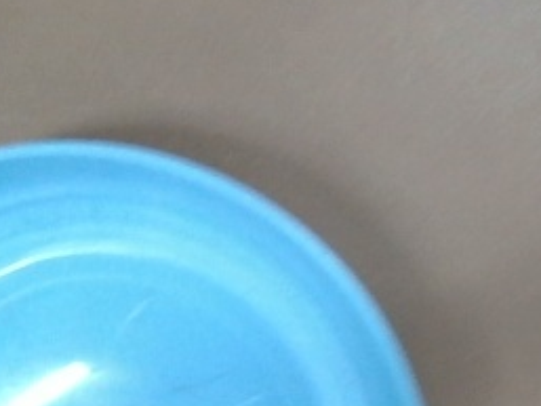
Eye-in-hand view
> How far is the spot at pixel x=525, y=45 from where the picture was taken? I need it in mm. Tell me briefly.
Approximately 235 millimeters.
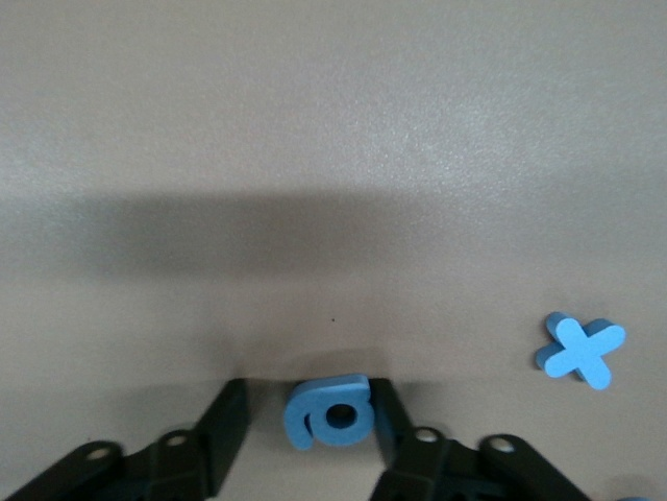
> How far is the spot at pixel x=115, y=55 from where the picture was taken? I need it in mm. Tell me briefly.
Approximately 135 millimeters.
